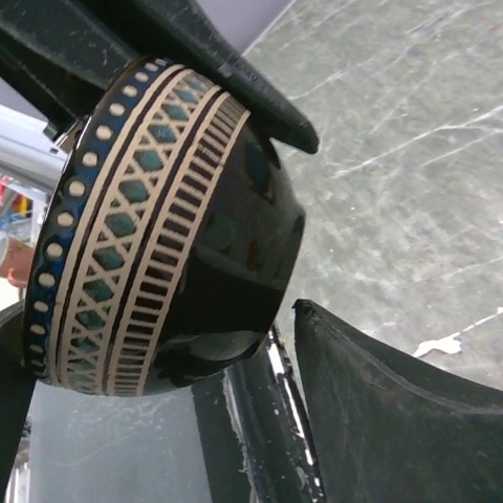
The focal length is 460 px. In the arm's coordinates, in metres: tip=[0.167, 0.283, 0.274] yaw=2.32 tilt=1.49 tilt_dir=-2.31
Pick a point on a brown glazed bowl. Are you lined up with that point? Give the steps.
Brown glazed bowl: pixel (170, 236)
Where the gripper would land if lowered straight down: (471, 426)
Gap right in the picture ~ 0.036 m (measured parallel to the ground, though from here the point appears left of the landing spot)
Gap up in the picture ~ -0.005 m (measured parallel to the ground, though from here the point appears above the landing spot)
Picture right, in the arm's axes = (cos(yaw), sin(yaw)) = (cos(2.32), sin(2.32)) = (-0.681, 0.732)
Picture up, in the arm's axes = (-sin(yaw), cos(yaw)) = (-0.732, -0.681)
Move = gap right * picture right + gap up * picture up = 0.036 * (-0.681, 0.732) + (-0.005) * (-0.732, -0.681) = (-0.021, 0.030) m
Goal = tip + move = (0.167, 0.283) + (-0.021, 0.030) = (0.146, 0.313) m
Length of the move = sqrt((-0.021)**2 + 0.030**2) = 0.037 m
Lined up (within 0.02 m)? 0.037 >= 0.02, so no
